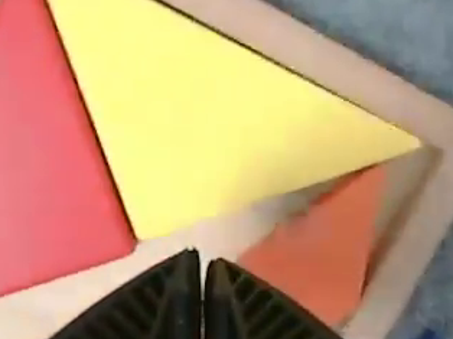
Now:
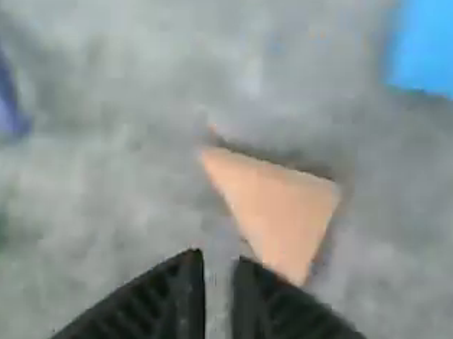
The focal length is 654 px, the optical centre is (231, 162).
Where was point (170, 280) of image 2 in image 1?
on the gripper
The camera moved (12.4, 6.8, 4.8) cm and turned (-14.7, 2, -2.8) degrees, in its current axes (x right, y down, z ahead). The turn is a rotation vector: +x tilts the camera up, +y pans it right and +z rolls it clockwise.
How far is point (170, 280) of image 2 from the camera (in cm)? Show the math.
In image 1: it moves with the camera, so can't triangulate
Depth ≈ 12.0 cm
